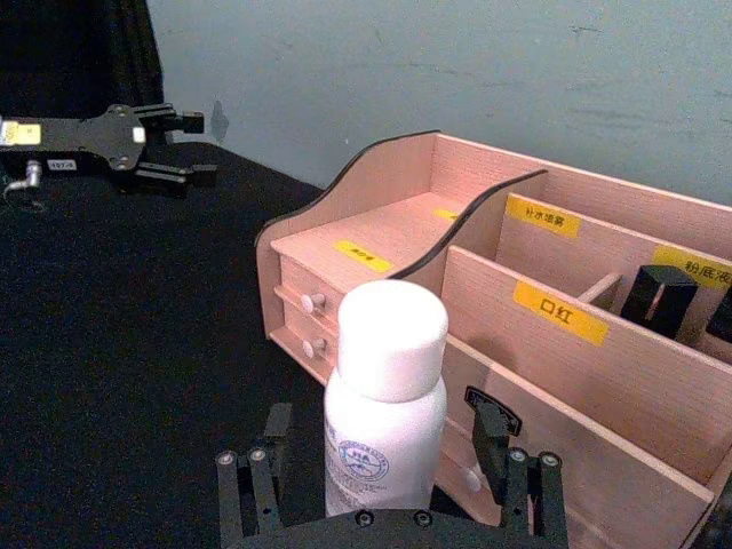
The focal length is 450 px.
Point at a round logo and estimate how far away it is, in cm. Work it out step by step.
Position in the image: (365, 462)
Edge pixels: (344, 441), (380, 477)
Span in pixels = √((380 − 344)² + (477 − 441)²) = 51 px
True span ≈ 1.8 cm
Distance = focal length × true span ÷ span in pixels = 450 × 1.8 ÷ 51 = 15.9 cm
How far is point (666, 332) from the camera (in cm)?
22.0
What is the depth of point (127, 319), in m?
0.369
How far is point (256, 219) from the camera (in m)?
0.560
